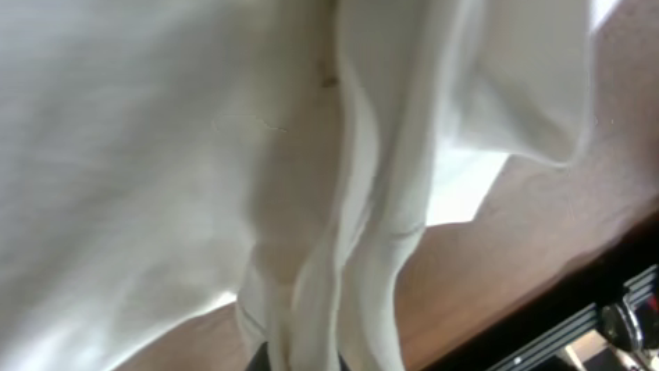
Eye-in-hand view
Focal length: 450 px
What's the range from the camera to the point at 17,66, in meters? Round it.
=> 0.08 m
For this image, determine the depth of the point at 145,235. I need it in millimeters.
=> 125 mm
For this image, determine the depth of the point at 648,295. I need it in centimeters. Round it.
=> 32 cm
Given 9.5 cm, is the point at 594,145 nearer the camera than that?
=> no
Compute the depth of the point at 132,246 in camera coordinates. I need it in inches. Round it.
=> 5 in
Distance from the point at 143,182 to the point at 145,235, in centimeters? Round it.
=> 2 cm
